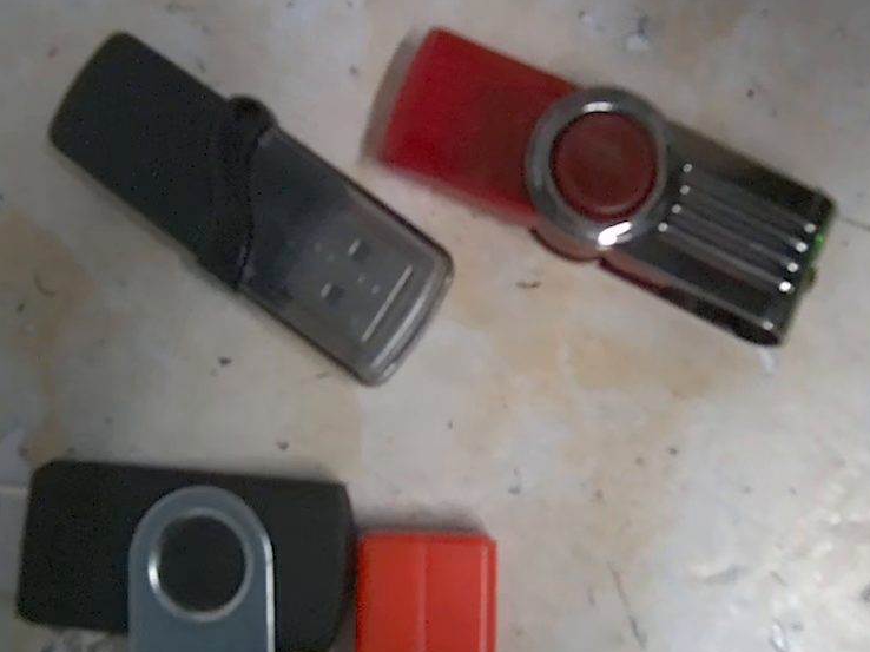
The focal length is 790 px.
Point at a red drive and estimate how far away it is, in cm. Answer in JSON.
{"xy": [568, 157], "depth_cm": 9.0}
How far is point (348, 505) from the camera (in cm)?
9.3
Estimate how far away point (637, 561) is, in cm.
9.3
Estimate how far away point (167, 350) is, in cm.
10.0
